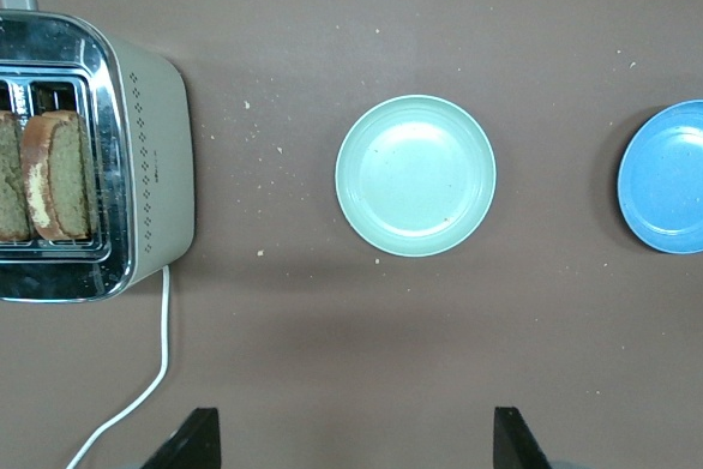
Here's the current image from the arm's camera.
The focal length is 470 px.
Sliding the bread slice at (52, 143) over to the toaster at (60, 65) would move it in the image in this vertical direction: up.
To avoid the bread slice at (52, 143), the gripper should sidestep right.
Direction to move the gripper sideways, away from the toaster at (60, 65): right.
